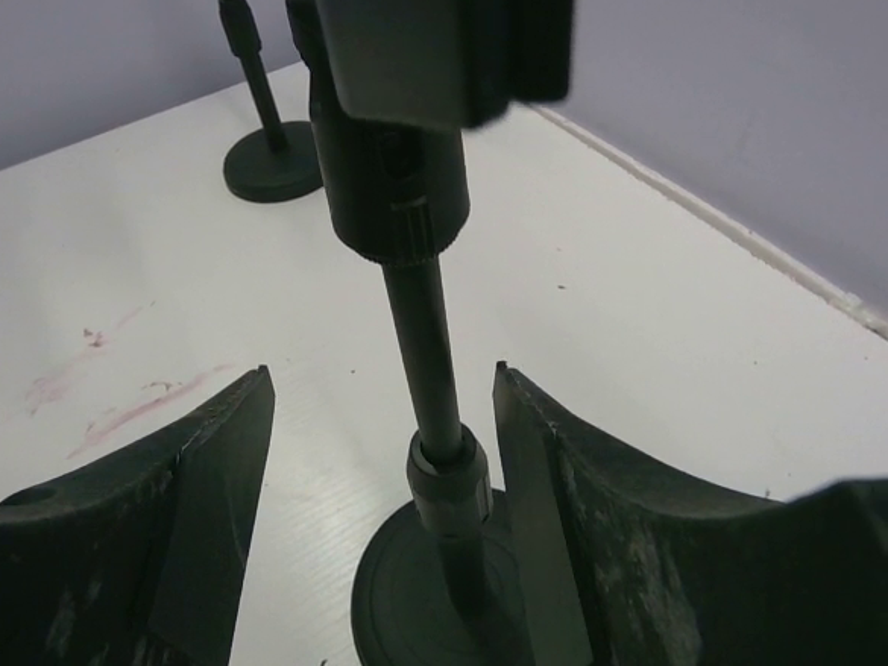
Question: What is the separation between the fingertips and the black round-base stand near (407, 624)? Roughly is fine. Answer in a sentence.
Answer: The gap is 17 cm.

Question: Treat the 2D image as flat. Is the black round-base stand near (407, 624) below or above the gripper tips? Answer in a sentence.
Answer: In the 2D image, the black round-base stand near (407, 624) is below the gripper tips.

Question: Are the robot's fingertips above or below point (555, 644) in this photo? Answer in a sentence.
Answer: In the photo, the robot's fingertips are above point (555, 644).

